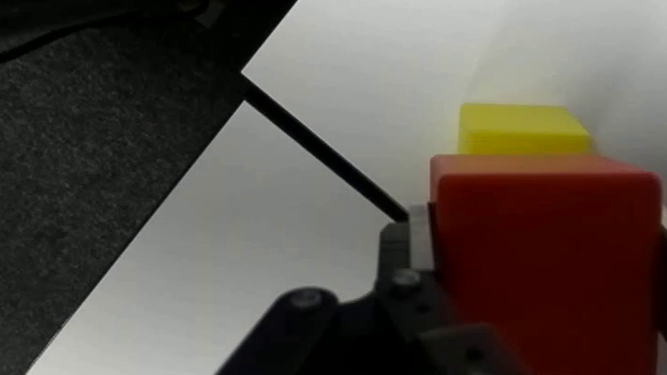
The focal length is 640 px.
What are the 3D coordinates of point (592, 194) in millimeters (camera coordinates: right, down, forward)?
(60, 2, 141)

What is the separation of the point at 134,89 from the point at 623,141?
0.988 metres

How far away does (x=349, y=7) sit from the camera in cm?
28.6

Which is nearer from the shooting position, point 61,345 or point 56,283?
point 61,345

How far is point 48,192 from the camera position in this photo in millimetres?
1240

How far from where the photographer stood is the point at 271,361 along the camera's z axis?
0.104m

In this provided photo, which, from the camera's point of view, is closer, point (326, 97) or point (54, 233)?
point (326, 97)

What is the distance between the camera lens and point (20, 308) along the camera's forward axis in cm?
134.5

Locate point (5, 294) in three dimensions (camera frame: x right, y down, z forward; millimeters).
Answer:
(-633, 208, 1339)

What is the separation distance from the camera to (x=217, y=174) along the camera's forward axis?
328 mm

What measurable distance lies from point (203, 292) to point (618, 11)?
9.90 inches

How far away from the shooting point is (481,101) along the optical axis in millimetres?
292

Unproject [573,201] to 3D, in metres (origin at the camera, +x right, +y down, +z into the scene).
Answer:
(0.055, 0.003, 0.141)

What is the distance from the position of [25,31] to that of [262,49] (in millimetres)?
242

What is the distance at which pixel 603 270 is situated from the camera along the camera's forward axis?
0.142 metres

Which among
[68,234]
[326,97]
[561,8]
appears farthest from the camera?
[68,234]

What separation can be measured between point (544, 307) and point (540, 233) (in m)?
0.018

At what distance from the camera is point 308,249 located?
0.334 metres

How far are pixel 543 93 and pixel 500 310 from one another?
0.552ft

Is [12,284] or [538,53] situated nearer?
[538,53]

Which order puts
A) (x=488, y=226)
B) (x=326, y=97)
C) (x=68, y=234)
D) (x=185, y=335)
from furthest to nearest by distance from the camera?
1. (x=68, y=234)
2. (x=185, y=335)
3. (x=326, y=97)
4. (x=488, y=226)

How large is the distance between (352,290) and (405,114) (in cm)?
10.0

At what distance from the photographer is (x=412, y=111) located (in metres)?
0.298
